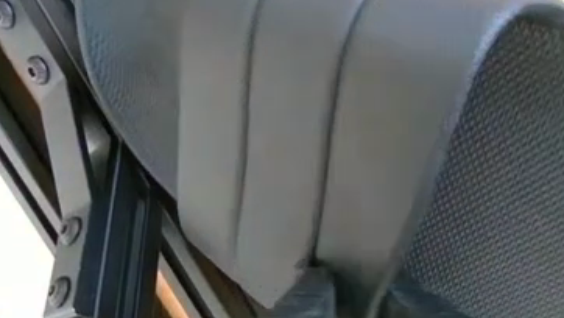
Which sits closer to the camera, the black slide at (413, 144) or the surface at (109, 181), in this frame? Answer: black slide at (413, 144)
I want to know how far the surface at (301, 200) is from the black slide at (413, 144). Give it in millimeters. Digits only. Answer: 29
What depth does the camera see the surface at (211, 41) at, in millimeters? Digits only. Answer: 113
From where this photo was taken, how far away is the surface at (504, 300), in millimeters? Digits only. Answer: 116
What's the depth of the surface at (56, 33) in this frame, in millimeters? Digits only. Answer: 164
